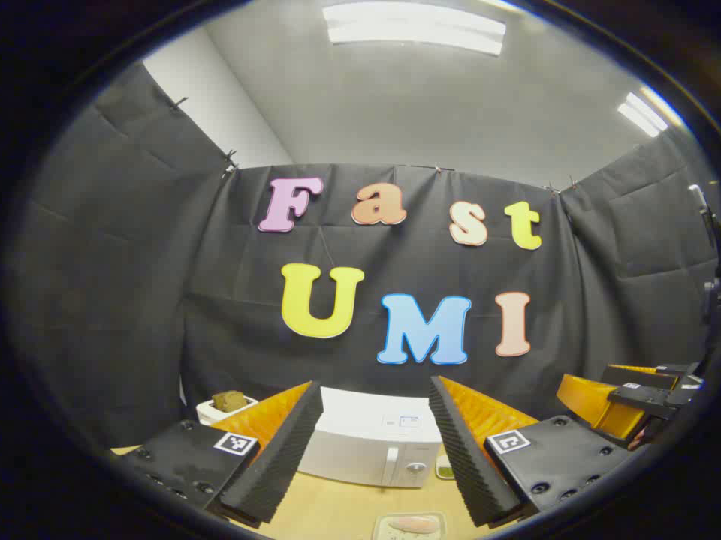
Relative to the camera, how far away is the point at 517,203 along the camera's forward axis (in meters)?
1.076

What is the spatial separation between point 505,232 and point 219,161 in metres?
1.668

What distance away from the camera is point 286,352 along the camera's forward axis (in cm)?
90.2

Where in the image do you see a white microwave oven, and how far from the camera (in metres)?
(375, 444), 0.410 metres

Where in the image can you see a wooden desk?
(337, 510)

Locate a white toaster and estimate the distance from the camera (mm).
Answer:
(224, 409), 563 mm

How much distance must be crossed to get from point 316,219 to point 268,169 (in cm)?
53.5

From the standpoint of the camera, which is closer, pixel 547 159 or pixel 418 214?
pixel 418 214

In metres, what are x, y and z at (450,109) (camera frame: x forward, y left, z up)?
(1.706, -0.829, 1.775)

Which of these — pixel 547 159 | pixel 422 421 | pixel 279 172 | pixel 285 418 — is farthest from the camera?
pixel 547 159

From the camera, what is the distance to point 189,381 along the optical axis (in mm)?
842

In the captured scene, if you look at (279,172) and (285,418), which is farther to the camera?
(279,172)

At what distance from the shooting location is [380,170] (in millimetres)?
1206

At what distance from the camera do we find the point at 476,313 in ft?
2.986

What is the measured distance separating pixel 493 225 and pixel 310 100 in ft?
7.307

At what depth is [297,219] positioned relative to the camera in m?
1.121

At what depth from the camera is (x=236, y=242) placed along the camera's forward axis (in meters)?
1.072

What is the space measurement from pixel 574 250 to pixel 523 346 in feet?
2.163

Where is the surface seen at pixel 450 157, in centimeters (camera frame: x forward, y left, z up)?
(232.3, -99.9, 146.5)

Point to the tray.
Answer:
(411,526)

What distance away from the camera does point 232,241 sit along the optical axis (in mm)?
1074
